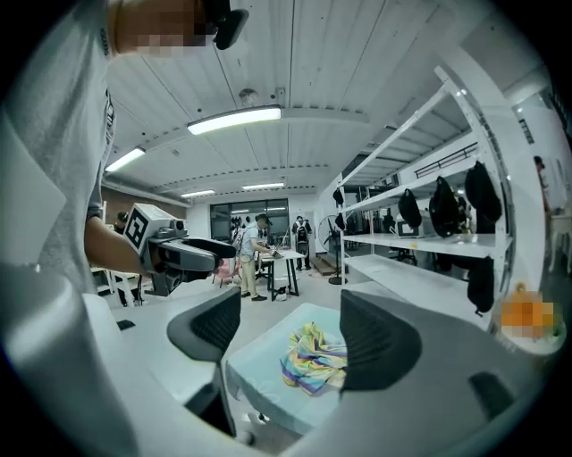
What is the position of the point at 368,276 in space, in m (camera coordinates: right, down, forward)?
(0.932, 0.590, 1.334)

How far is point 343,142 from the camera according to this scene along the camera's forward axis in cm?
250.4

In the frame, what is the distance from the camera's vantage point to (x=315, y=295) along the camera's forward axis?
221.7cm

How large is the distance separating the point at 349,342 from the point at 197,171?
430.2cm

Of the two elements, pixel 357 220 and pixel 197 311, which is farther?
pixel 357 220

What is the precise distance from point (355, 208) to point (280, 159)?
2.323 m

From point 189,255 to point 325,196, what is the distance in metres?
5.596

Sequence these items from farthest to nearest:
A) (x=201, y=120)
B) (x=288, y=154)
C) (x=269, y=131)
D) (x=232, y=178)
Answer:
(x=232, y=178) → (x=288, y=154) → (x=269, y=131) → (x=201, y=120)

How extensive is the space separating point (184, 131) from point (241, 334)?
3015mm

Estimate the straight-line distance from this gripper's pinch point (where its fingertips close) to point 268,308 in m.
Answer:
2.219

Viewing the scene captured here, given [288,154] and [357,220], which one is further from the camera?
[357,220]

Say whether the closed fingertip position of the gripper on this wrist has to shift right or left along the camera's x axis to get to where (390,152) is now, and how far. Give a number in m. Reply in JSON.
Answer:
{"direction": "right", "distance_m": 1.029}

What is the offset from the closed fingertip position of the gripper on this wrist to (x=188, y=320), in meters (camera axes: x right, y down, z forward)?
(-0.035, -0.011, -0.064)

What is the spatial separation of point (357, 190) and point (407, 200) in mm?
5752

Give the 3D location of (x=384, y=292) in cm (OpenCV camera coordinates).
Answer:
(144.0, 99.9, 159.3)

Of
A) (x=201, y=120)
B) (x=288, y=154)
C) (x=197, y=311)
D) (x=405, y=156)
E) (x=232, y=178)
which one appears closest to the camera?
(x=197, y=311)

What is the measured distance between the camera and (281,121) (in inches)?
66.52

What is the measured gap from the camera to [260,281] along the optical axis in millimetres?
3102

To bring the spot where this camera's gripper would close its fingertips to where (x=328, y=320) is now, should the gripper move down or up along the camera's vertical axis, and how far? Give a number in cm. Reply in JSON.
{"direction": "down", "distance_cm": 48.8}

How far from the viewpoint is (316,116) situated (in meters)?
1.619

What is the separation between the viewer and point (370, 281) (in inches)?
80.74

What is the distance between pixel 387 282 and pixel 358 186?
1734mm

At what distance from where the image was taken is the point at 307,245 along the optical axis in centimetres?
376.3

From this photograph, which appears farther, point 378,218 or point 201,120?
point 378,218

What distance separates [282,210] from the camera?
5400 mm

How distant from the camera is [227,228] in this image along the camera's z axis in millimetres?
5135

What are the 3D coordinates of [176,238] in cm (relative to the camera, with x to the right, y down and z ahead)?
(-19.7, 2.6, 20.3)
